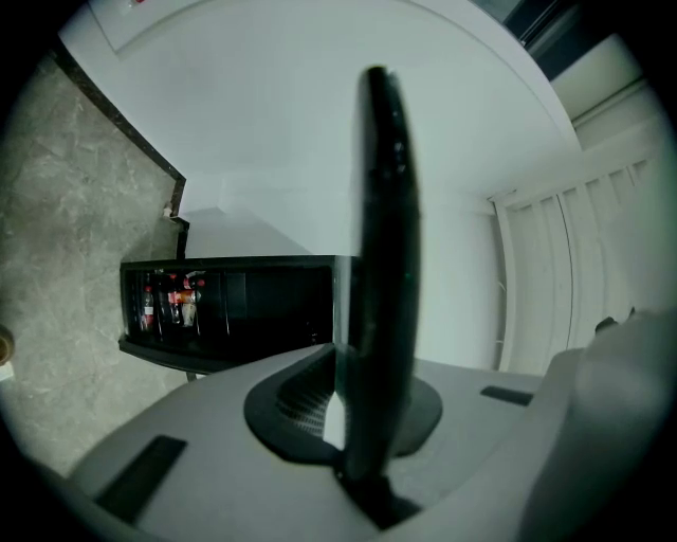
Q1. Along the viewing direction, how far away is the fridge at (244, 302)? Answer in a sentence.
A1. The depth is 75.8 centimeters.

